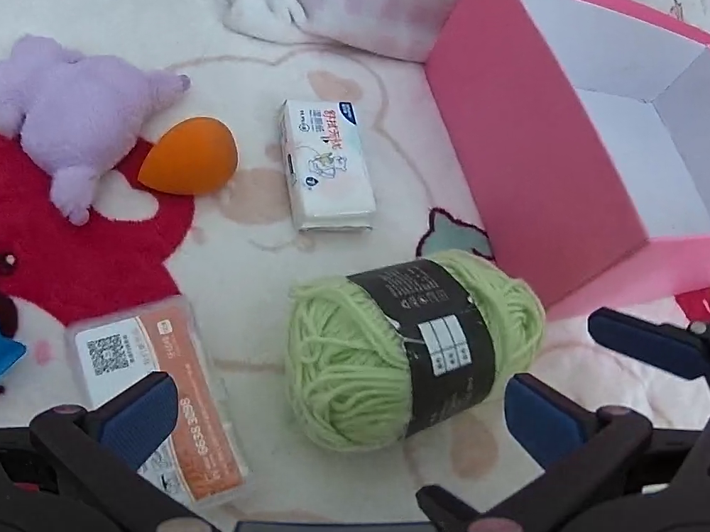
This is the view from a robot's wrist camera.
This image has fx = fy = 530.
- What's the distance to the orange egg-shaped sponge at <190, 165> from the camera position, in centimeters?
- 26.2 cm.
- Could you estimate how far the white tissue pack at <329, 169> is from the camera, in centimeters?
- 29.1 cm.
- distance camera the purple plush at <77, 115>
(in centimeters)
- 23.6 cm.
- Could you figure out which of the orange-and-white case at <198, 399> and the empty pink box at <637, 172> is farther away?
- The empty pink box.
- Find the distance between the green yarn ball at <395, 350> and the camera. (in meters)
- 0.194 m.
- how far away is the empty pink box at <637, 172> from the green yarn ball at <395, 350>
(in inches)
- 13.2 in.
